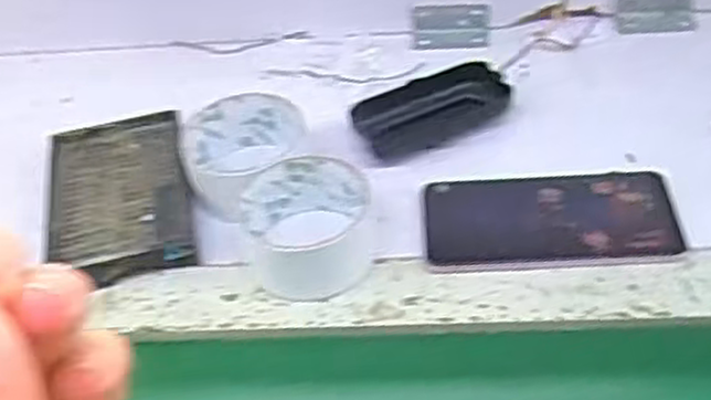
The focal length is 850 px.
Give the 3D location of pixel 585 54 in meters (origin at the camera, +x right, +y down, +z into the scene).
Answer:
(0.173, -0.109, 0.637)

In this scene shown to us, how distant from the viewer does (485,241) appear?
0.518m

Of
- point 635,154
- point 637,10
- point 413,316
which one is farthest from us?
point 637,10

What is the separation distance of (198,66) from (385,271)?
10.59 inches

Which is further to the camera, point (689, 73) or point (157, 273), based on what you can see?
point (689, 73)

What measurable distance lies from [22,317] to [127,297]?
1.258ft

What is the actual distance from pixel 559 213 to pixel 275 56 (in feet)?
0.894

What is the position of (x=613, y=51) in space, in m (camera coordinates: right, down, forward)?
(0.194, -0.112, 0.636)

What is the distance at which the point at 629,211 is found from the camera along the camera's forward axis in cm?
51.4

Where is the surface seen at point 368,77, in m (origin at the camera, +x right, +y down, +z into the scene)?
(0.010, -0.092, 0.643)

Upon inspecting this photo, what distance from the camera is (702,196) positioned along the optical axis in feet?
1.692

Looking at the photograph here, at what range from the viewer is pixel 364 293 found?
503 mm

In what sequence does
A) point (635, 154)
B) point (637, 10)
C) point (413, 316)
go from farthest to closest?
point (637, 10)
point (635, 154)
point (413, 316)

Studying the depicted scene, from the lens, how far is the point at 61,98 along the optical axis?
0.665m

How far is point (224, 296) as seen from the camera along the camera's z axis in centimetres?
51.2

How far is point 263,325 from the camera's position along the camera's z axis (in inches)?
19.47

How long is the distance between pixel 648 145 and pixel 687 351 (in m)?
0.138

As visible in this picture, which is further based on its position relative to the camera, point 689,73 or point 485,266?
point 689,73

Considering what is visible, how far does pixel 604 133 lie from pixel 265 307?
0.861 ft

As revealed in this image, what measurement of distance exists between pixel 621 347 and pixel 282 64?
0.330 metres

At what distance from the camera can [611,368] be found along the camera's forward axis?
0.566m

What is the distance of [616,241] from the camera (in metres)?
0.500

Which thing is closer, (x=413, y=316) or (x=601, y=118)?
(x=413, y=316)
